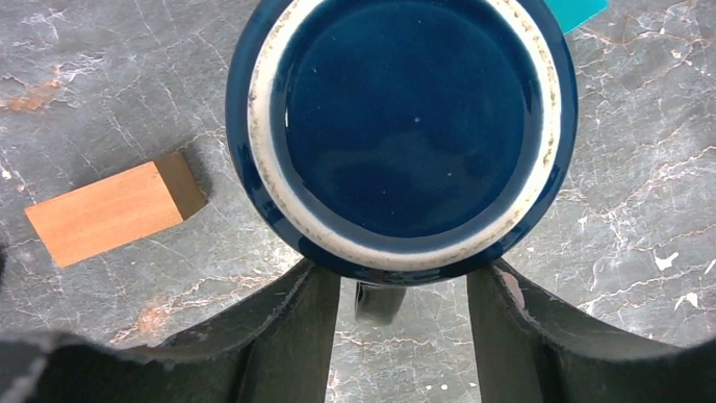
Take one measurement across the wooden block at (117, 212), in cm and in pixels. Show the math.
Physical size ≈ 2.4 cm
Edges: (105, 179), (129, 242)
Size in pixels = √((129 − 105)² + (242 − 179)²) = 67 px
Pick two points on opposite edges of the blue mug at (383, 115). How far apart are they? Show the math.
Physical size ≈ 7.8 cm
Edges: (226, 115), (577, 115)
Size in pixels = 577 − 226 = 351 px
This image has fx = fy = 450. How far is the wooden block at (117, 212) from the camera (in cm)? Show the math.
Distance = focal length × physical size ÷ size in pixels = 450 × 2.4 ÷ 67 = 16.1 cm
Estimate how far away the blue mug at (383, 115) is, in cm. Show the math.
Distance = focal length × physical size ÷ size in pixels = 450 × 7.8 ÷ 351 = 10.0 cm
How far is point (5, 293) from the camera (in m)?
0.188
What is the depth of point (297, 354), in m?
0.089
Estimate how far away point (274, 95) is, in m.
0.096
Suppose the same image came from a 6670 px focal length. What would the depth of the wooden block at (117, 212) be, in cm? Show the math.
Distance = focal length × physical size ÷ size in pixels = 6670 × 2.4 ÷ 67 = 238.9 cm
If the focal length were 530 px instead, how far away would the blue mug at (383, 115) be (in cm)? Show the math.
Distance = focal length × physical size ÷ size in pixels = 530 × 7.8 ÷ 351 = 11.8 cm
